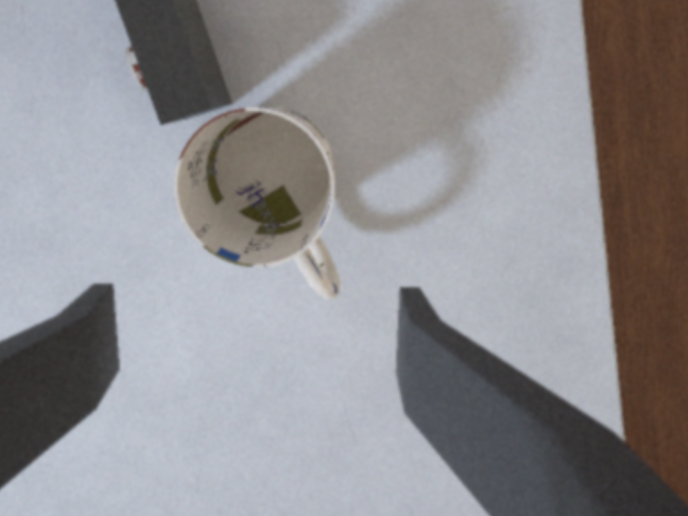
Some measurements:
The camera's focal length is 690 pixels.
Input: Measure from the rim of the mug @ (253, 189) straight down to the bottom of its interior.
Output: 8.3 centimetres
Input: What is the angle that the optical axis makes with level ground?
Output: 75 deg
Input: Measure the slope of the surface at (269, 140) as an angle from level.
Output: 0 deg
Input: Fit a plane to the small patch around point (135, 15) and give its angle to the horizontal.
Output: 0 deg
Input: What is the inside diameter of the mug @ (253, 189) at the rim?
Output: 7.8 centimetres
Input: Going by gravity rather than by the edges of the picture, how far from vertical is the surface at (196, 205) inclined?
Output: 2 deg
